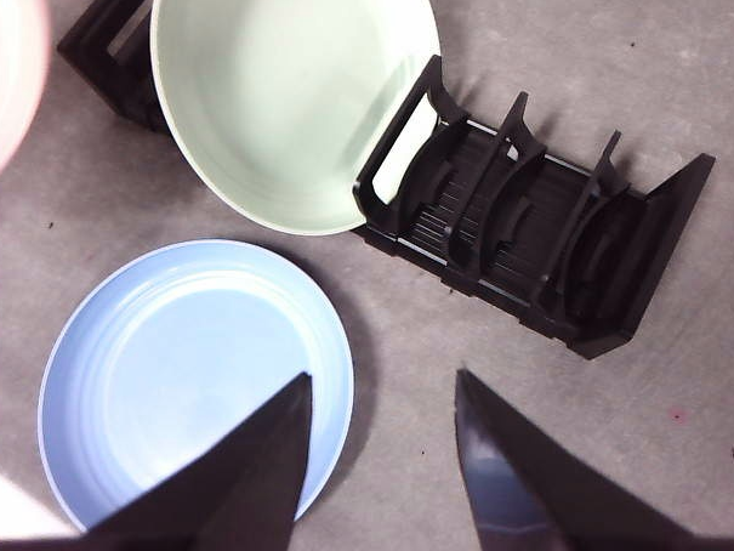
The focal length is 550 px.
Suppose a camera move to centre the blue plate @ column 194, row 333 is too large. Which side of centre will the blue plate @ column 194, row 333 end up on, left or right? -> right
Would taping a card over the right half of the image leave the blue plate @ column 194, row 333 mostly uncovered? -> yes
